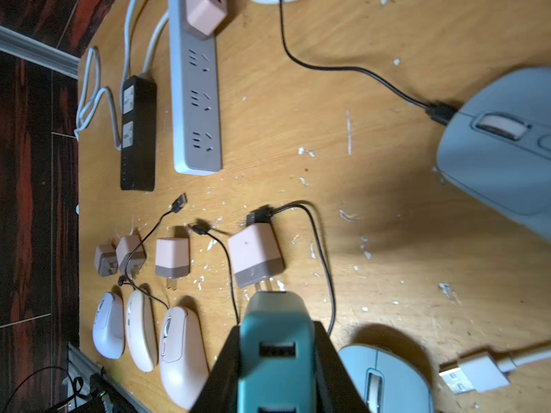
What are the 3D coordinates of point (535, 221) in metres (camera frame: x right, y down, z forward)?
(0.111, 0.006, 0.102)

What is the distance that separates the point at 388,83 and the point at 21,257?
833mm

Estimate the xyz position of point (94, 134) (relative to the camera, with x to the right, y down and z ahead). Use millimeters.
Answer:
(-418, -156, 520)

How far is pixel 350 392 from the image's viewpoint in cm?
6.4

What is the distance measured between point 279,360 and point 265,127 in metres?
0.190

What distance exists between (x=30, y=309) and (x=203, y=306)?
60.8 cm

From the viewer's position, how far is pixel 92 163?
0.529 meters

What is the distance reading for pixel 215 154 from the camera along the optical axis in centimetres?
25.3

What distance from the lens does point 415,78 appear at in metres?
0.151

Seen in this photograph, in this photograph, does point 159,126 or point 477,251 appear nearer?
point 477,251

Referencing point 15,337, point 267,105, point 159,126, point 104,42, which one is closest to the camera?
point 267,105

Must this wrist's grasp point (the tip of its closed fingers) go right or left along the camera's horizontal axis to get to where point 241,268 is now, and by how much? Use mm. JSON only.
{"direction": "left", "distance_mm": 28}

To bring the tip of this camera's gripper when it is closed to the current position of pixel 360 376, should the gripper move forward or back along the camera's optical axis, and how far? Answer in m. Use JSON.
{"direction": "forward", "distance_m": 0.049}

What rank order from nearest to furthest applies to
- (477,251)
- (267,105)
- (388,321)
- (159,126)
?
(477,251) → (388,321) → (267,105) → (159,126)

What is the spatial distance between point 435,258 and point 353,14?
171 millimetres

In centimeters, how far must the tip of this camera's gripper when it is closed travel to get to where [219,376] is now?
2.9

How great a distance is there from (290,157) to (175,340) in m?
0.228

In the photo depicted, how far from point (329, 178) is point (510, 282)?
0.380ft

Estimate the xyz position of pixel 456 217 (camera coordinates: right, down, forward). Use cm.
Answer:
(10.5, 0.6, 13.8)

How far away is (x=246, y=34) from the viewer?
23.9 cm

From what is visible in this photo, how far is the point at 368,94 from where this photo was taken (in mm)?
167

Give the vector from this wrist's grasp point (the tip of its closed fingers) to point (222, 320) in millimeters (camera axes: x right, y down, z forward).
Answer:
(-57, 68, 161)

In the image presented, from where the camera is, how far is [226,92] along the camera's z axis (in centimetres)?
25.7

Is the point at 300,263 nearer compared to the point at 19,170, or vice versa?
the point at 300,263

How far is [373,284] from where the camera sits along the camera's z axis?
0.538 ft

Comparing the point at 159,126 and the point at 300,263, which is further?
the point at 159,126

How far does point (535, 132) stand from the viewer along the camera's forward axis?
0.101m
